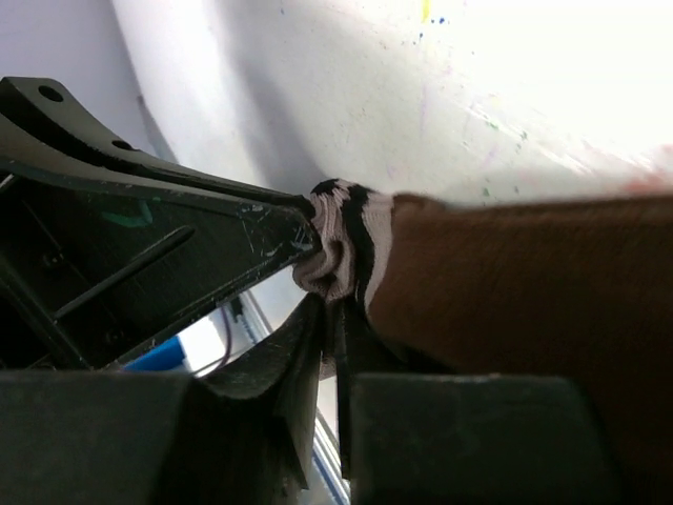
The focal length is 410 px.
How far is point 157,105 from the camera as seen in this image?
1.532ft

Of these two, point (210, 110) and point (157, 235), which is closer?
point (157, 235)

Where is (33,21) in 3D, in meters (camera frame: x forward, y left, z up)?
(0.498, 0.379, 0.278)

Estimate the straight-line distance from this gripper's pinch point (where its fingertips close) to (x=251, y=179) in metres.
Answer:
0.099

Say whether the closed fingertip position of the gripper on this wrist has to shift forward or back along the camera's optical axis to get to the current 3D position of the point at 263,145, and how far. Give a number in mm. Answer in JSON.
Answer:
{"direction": "forward", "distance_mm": 33}

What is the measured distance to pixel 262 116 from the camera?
0.170 m

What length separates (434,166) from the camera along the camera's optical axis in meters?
0.087

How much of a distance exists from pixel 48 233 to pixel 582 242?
0.145 meters

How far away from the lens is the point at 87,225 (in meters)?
0.125

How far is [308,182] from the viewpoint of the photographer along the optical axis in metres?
0.152

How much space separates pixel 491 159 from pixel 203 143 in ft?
0.891

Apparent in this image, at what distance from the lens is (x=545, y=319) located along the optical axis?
6.7 centimetres

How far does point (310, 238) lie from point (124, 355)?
0.070m

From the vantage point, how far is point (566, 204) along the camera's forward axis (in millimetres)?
62

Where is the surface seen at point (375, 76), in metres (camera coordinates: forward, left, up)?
(0.094, -0.007, 0.040)

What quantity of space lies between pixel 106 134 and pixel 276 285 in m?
0.137

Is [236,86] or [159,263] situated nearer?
[159,263]

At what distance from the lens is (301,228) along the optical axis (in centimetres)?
11.8

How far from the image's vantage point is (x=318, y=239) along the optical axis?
121 mm

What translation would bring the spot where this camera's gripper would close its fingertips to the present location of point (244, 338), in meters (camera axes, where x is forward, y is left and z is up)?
(0.300, 0.104, -0.077)

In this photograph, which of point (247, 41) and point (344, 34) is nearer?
point (344, 34)

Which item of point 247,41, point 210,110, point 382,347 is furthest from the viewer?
point 210,110

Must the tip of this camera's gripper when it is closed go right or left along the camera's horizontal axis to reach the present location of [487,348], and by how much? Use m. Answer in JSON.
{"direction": "right", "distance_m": 0.033}

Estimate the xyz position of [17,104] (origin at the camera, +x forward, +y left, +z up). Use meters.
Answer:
(0.142, 0.114, 0.051)

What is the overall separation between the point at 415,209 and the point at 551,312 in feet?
0.121

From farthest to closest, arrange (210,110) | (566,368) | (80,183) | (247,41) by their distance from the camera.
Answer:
(210,110) > (247,41) > (80,183) > (566,368)

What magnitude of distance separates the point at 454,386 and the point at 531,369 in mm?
46
